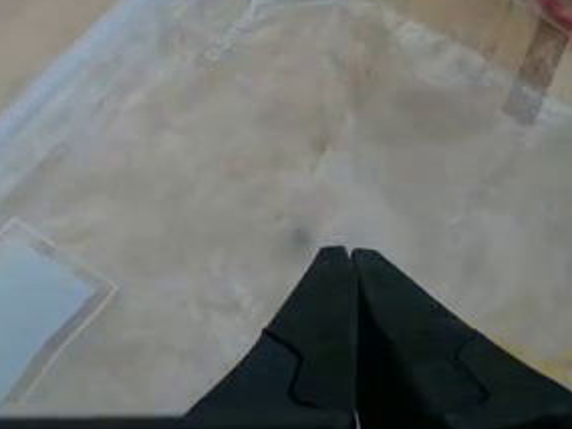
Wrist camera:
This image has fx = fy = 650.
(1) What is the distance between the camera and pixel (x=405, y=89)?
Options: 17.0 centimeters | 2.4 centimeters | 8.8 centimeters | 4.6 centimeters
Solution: 17.0 centimeters
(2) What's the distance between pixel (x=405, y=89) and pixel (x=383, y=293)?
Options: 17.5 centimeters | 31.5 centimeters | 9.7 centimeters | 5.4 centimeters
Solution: 9.7 centimeters
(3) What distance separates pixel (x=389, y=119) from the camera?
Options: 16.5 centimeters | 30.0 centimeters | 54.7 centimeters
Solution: 16.5 centimeters
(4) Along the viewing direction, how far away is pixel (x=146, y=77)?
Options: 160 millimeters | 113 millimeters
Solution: 160 millimeters
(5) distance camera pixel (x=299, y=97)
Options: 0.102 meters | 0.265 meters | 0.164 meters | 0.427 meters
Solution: 0.164 meters
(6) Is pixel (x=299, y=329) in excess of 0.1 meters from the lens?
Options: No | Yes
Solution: No
